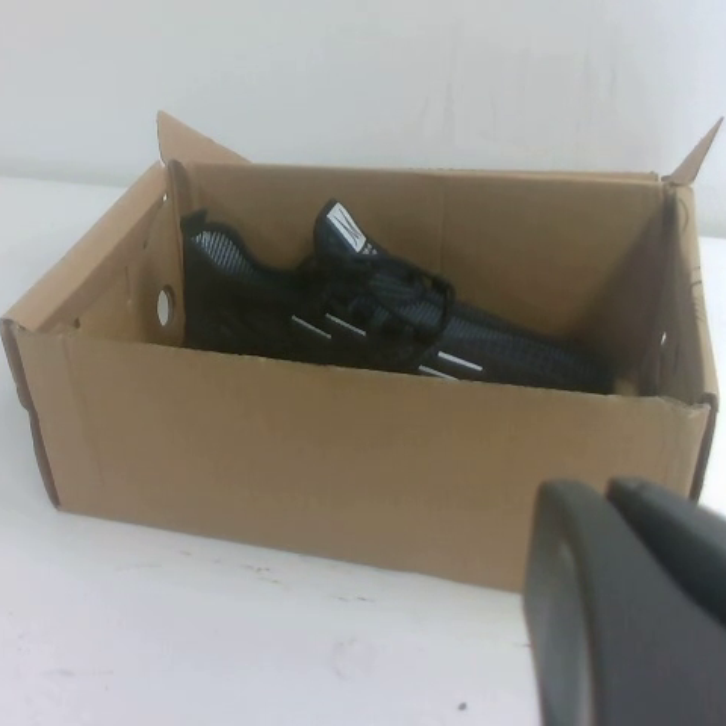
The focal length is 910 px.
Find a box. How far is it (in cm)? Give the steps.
Location: (348, 454)
Endpoints: (4, 347), (711, 359)
Size in the image = √((711 − 4)² + (359 − 347)²) = 707 px
Actual size ≈ 31.6 cm
Distance = focal length × actual size / size in the image = 910 × 31.6 / 707 = 40.7 cm
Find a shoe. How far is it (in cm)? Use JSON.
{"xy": [380, 310], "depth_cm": 51.9}
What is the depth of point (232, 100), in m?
0.800
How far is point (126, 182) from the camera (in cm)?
89.3
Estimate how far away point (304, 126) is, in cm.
78.9
